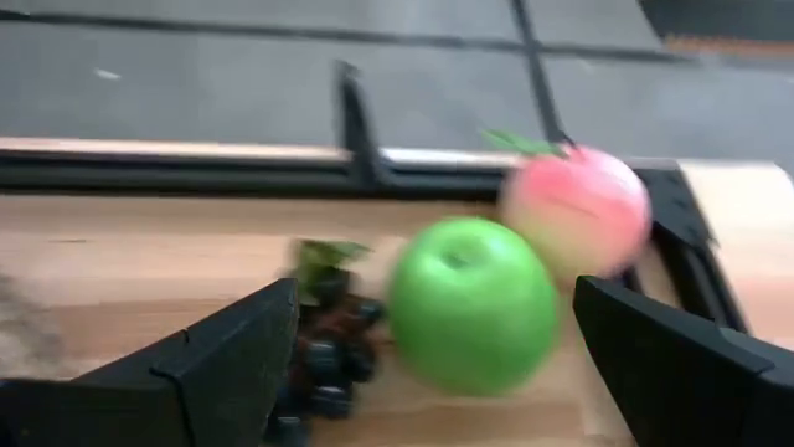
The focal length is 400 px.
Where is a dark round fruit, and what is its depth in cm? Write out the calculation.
Pixel: (360, 359)
Endpoints: (359, 340), (359, 381)
Apparent span = 381 - 340 = 41 px
Physical span ≈ 1.8 cm
Depth = focal length * physical span / apparent span = 400 * 1.8 / 41 = 17.6 cm
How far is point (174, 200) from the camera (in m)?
0.244
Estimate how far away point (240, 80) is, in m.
1.436
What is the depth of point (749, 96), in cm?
176.3
